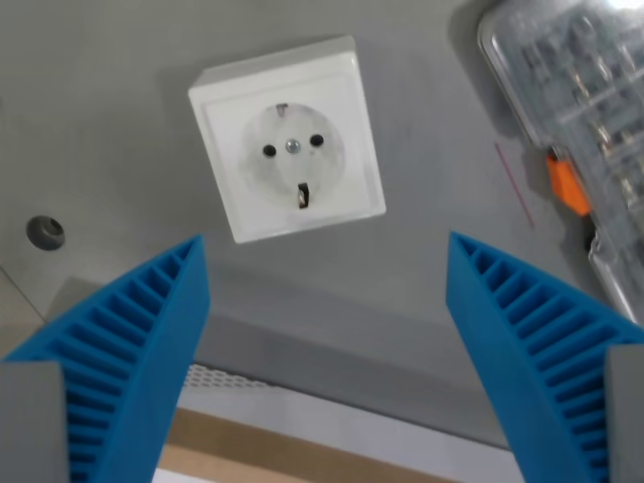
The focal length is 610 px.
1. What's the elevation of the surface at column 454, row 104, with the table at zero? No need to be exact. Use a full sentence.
Measured up from the table, the surface at column 454, row 104 is at 0 centimeters.
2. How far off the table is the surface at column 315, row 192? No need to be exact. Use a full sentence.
The surface at column 315, row 192 is 4 centimeters above the table.
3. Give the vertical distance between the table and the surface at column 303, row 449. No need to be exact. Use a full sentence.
Measured up from the table, the surface at column 303, row 449 is at 4 centimeters.
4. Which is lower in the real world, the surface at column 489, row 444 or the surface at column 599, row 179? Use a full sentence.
The one that's lower is the surface at column 489, row 444.
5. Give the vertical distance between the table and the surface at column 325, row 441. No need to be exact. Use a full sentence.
Relative to the table, the height of the surface at column 325, row 441 is 3 centimeters.
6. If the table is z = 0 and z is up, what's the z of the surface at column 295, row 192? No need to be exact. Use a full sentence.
The surface at column 295, row 192 is 4 centimeters above the table.
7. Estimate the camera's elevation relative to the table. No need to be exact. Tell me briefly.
The camera is 27 centimeters above the table.
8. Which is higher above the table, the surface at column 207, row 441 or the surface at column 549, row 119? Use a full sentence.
Of the surface at column 207, row 441 and the surface at column 549, row 119, the surface at column 207, row 441 is higher.
